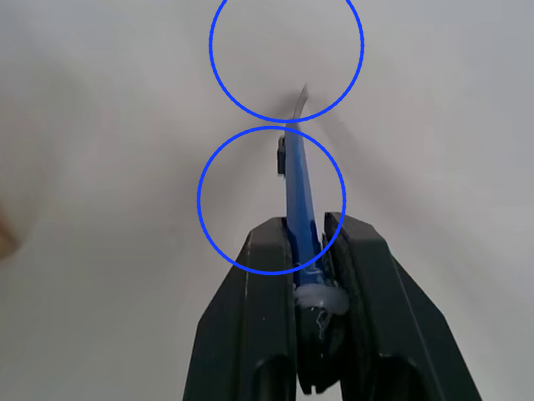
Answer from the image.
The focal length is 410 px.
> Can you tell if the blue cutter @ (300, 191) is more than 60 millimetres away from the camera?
yes
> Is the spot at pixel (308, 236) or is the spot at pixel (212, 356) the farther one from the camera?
the spot at pixel (308, 236)
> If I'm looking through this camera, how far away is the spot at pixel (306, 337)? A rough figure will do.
65 millimetres
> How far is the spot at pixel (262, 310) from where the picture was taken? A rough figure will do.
62 millimetres
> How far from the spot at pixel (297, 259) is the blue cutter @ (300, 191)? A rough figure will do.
24 millimetres
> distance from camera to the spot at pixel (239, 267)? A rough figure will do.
73 millimetres
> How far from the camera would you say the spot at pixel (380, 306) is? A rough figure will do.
61 millimetres
